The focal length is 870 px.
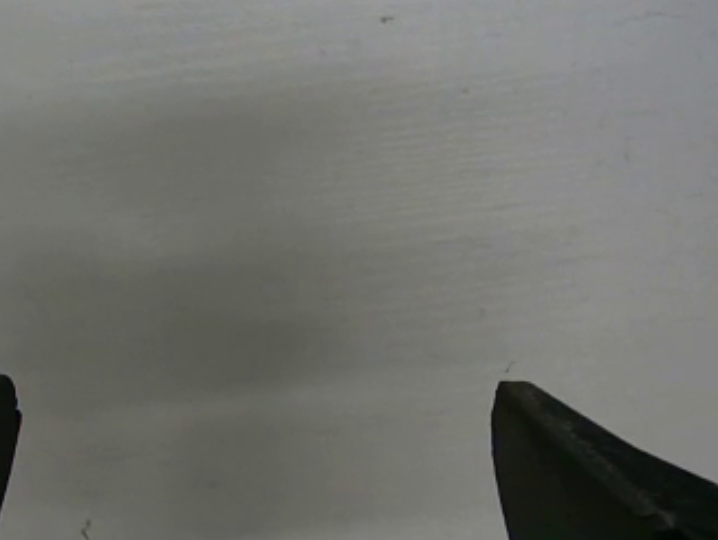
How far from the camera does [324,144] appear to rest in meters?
0.226

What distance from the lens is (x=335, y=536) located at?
0.898 feet

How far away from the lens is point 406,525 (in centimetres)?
27.6

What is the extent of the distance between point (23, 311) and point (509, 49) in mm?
146

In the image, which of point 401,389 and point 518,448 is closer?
point 518,448

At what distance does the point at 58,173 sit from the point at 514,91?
11.9 centimetres

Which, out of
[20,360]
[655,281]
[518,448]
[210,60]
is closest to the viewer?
[518,448]

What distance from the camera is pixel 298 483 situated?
0.865 feet

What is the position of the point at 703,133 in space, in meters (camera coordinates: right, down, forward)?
(0.092, -0.036, 0.241)

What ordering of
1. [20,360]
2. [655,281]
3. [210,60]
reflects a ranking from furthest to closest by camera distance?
[655,281]
[20,360]
[210,60]

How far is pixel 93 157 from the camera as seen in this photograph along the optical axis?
21.7cm

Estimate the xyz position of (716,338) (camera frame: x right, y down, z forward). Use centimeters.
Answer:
(10.6, 2.1, 26.7)

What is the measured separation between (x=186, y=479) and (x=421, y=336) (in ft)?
0.273

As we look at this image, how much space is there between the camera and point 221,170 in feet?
0.734

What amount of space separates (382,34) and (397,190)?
0.134 ft

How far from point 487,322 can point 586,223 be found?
3.9 cm

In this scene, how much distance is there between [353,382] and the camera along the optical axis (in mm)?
253

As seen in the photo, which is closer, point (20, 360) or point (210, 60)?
point (210, 60)

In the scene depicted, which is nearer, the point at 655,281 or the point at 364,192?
the point at 364,192

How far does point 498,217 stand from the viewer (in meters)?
0.241

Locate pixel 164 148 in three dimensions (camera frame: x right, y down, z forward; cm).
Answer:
(-5.0, -3.1, 21.9)

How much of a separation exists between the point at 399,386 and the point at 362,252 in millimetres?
44

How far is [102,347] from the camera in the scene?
23.7 centimetres
